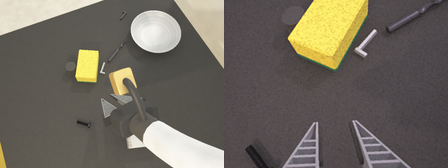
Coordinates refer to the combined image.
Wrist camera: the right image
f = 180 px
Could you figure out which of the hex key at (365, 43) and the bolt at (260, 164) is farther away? the hex key
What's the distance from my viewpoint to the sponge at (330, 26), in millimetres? roughly 178 millimetres
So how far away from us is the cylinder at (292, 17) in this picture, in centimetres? roughly 20.2 centimetres
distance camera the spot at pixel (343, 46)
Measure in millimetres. roughly 185 millimetres
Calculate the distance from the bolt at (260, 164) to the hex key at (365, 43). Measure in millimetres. roughly 166 millimetres
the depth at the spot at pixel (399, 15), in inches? roughly 8.6 inches
